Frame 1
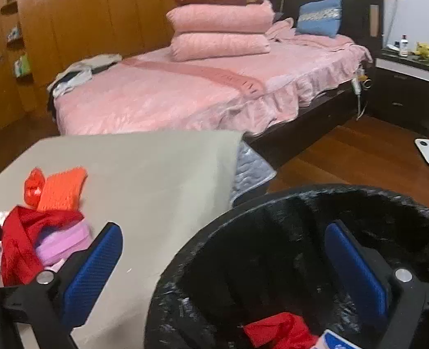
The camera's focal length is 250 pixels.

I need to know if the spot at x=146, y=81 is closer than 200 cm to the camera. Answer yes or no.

Yes.

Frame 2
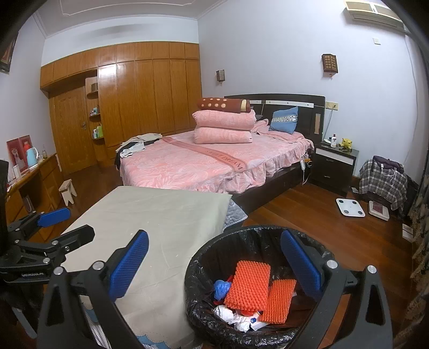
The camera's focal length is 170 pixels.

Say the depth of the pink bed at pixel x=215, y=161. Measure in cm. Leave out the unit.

118.2

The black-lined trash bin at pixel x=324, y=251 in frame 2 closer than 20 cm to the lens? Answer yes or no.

No.

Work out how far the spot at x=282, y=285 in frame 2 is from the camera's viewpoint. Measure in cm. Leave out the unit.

34.4

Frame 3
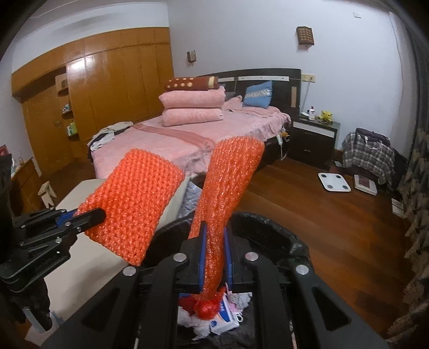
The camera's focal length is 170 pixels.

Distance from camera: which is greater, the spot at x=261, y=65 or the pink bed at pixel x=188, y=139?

spot at x=261, y=65

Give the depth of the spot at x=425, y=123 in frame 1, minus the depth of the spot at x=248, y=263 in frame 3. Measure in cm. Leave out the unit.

110.4

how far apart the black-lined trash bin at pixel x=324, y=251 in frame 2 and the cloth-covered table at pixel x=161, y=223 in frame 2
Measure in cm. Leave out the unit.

49.1

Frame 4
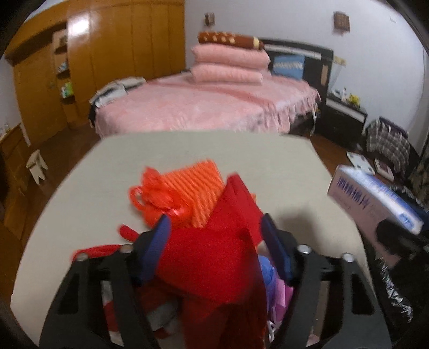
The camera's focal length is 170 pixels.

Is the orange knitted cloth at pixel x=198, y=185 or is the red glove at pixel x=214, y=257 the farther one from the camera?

orange knitted cloth

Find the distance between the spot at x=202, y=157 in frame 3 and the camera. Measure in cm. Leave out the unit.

102.3

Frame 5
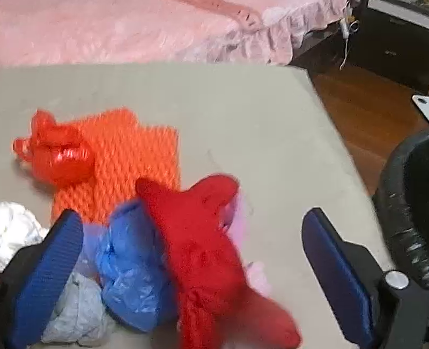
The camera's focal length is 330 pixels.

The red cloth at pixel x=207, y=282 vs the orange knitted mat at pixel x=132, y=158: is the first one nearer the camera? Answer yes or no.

Yes.

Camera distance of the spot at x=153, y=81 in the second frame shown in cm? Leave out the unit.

279.4

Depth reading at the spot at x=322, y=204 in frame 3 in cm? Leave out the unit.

105.3

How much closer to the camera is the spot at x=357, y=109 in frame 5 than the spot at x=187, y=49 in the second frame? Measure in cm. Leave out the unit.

146.9

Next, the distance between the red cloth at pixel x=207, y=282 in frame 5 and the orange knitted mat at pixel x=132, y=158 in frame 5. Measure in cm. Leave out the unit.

14.4

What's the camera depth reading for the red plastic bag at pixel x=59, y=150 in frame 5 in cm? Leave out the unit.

24.5

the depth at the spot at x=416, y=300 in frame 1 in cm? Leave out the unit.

4.9

